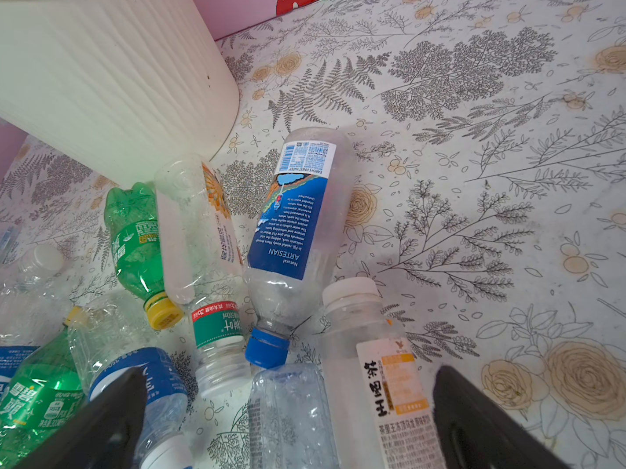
**Question:** Are both of these false from the camera's view: 'the white-capped bottle at (375,371) is left of the gripper' and 'the gripper is right of the white-capped bottle at (375,371)'?
A) yes
B) no
**Answer:** A

**Question:** To push the white ribbed bin at (78,73) out of the shot without it ever being centred, should the camera turn right or left?
A) left
B) right
**Answer:** B

**Question:** Which side of the white-capped bottle at (375,371) is its near side to the gripper, right or left, as the camera sees it?
A) left
B) right
**Answer:** A

